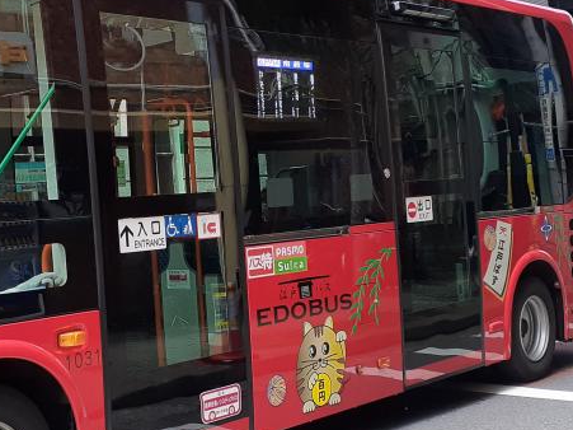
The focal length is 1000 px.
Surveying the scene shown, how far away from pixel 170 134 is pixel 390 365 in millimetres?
2697

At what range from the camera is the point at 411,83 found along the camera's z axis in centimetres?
786

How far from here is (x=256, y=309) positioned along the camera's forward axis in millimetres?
6184

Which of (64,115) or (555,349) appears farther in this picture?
(555,349)

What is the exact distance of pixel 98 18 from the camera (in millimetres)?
5354

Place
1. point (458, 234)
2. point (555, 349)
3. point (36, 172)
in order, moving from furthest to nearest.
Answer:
point (555, 349), point (458, 234), point (36, 172)

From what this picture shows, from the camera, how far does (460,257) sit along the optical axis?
825 cm

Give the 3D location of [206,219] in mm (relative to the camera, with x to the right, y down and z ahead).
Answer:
(-472, 26, 5894)

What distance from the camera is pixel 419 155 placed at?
7903mm

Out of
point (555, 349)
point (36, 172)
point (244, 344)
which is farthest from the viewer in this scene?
point (555, 349)

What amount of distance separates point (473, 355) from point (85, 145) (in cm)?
436

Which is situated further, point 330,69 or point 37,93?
point 330,69

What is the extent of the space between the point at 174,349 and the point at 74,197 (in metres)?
1.10

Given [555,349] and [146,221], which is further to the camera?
[555,349]

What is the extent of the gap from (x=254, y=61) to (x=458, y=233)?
2702mm

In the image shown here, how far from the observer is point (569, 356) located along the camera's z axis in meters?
10.9

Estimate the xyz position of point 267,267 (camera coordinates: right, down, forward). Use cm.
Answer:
(-12, 33, 631)

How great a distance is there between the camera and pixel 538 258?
9331mm

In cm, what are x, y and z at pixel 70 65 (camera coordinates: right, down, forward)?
(-113, -78, 515)

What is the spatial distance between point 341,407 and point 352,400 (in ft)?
0.47

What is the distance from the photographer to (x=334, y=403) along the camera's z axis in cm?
684

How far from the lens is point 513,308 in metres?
9.02

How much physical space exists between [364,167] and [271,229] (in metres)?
1.19
